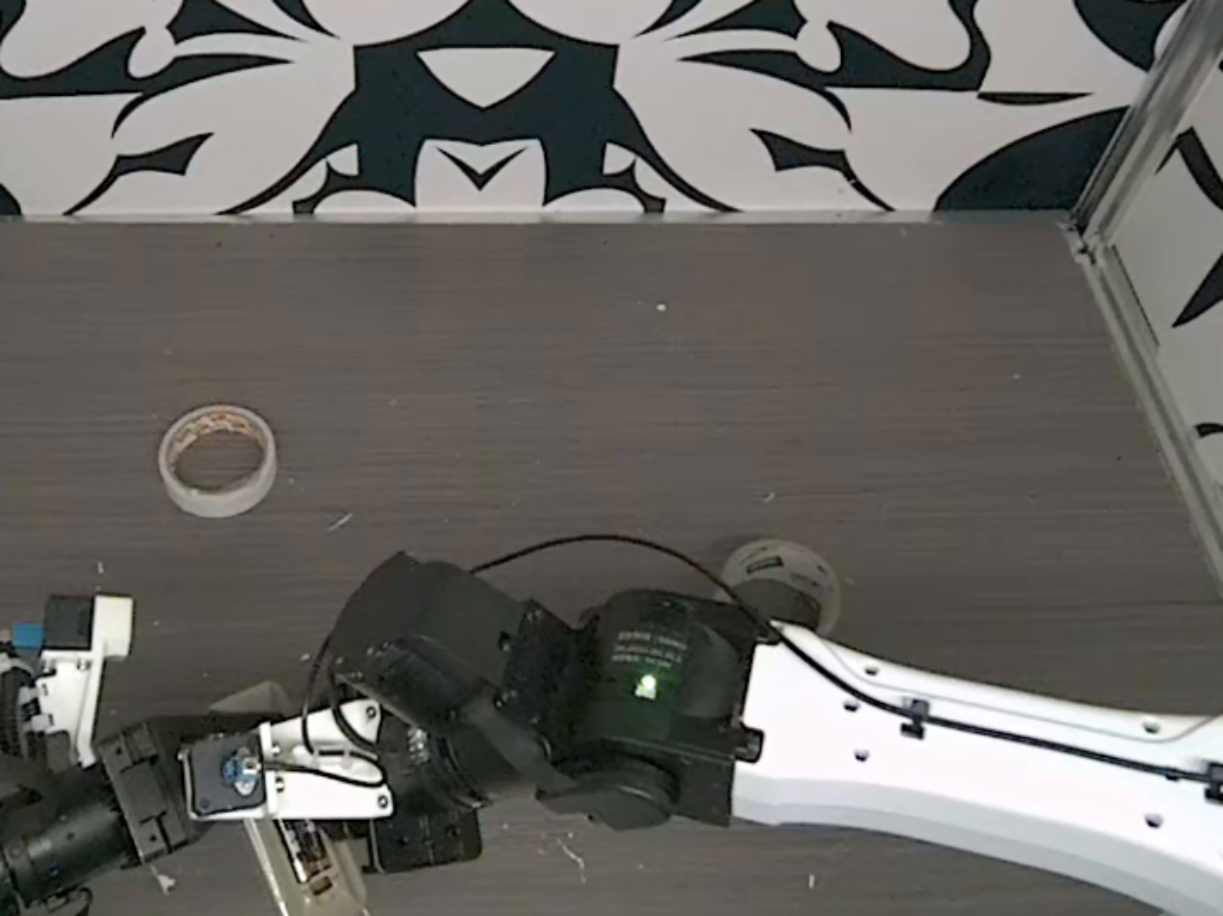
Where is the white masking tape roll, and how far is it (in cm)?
(216, 460), 105.2 cm
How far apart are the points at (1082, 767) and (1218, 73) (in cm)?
88.0
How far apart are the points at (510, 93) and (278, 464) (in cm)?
39.4
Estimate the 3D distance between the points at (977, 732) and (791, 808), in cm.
7.3
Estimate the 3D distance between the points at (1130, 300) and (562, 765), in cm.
97.7
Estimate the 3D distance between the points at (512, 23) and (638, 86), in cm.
13.2
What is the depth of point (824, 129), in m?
1.210
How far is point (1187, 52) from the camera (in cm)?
110.2
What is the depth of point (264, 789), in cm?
56.2
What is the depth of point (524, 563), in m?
0.608
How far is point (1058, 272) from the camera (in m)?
1.243
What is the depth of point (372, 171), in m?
1.225
